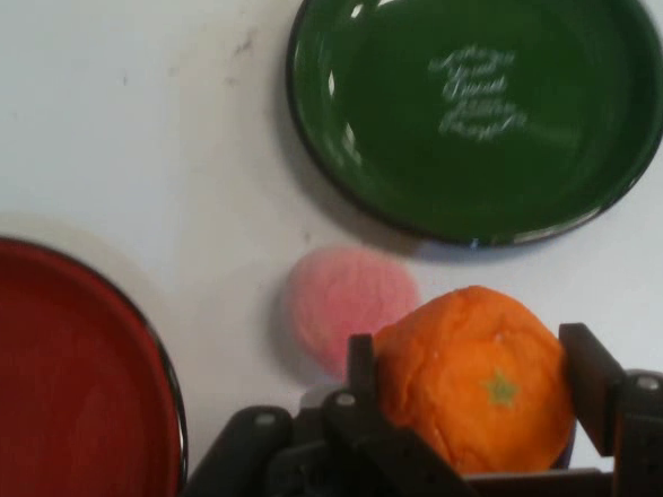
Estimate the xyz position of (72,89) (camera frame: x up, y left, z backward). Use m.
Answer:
(0.098, 0.160, -0.429)

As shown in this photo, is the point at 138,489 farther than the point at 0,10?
No

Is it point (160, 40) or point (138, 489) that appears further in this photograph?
point (160, 40)

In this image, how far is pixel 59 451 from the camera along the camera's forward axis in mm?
358

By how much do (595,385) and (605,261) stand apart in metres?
0.261

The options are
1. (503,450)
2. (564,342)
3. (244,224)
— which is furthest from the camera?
(244,224)

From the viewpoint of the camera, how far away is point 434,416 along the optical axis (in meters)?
0.150

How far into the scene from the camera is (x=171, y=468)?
1.100 feet

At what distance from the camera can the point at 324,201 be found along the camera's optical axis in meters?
0.406

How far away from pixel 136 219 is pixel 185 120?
0.069 metres

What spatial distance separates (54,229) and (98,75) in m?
0.103

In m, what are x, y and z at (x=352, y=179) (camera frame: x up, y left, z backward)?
(0.039, -0.012, -0.386)

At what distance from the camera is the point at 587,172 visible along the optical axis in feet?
1.308

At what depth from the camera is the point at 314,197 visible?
40.7 cm

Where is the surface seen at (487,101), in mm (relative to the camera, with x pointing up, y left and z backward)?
(91, -96, -422)

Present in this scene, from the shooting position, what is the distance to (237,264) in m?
0.395

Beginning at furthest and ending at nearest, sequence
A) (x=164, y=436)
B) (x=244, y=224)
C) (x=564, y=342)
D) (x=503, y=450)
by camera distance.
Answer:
(x=244, y=224), (x=164, y=436), (x=564, y=342), (x=503, y=450)

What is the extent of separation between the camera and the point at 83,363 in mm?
369

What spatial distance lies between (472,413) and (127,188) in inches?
12.17

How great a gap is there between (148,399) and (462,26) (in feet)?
0.964

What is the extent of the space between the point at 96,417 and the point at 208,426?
0.189 ft

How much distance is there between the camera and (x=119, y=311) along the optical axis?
35.3 cm

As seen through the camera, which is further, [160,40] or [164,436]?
[160,40]
